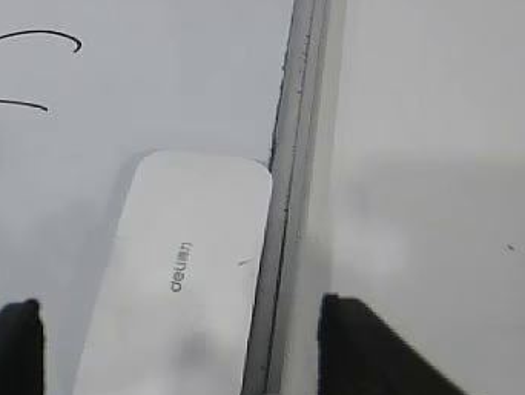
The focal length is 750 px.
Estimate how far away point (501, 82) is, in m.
0.401
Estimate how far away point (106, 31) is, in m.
0.428
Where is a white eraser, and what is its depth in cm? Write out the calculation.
Location: (174, 298)
Edge pixels: (100, 289), (250, 312)
Size in pixels = sqrt((250 - 100)^2 + (312 - 289)^2) = 152 px
Physical size: about 6.0 cm
Depth = focal length * physical size / size in pixels = 750 * 6.0 / 152 = 29.6 cm
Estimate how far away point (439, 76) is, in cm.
40.5
